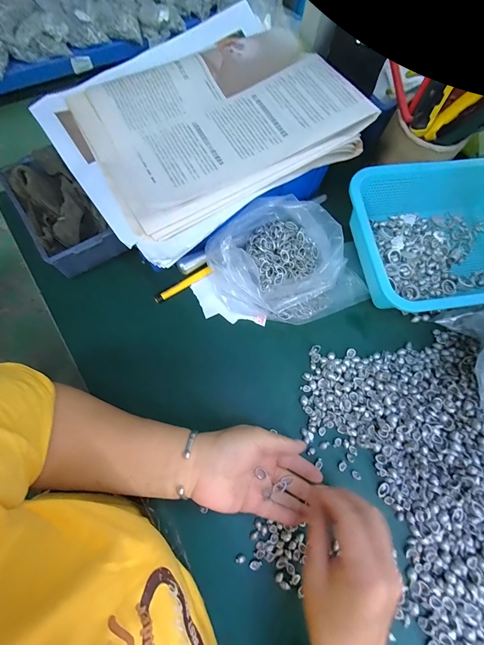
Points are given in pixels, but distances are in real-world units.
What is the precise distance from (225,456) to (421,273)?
1.180ft

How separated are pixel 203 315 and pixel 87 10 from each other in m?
1.614

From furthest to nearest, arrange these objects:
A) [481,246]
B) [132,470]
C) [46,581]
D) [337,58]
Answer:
[481,246]
[337,58]
[132,470]
[46,581]

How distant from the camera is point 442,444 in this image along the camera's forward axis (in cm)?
32.5

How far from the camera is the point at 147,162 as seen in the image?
310 millimetres

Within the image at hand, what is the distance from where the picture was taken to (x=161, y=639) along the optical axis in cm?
17.9

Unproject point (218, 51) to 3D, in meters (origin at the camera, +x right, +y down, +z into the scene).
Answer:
(-0.028, -0.319, 0.357)

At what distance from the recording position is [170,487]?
245mm

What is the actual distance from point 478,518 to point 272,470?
22.6cm

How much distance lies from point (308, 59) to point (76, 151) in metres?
0.278

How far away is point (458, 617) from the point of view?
277mm

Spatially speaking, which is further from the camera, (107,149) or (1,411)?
(107,149)

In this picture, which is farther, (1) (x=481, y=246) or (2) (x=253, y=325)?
(1) (x=481, y=246)

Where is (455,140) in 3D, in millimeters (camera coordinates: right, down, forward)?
(256, -218, 359)

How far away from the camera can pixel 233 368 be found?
0.359 metres

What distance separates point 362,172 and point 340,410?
0.292 m

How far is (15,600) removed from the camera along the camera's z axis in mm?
117

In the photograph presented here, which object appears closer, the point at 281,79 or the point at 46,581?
the point at 46,581

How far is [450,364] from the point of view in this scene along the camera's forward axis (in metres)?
0.362

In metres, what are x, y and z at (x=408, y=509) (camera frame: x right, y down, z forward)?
(0.185, 0.208, 0.314)

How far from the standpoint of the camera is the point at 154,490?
0.809ft

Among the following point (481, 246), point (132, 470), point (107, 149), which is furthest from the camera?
point (481, 246)

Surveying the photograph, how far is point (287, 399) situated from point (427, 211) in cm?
35.3
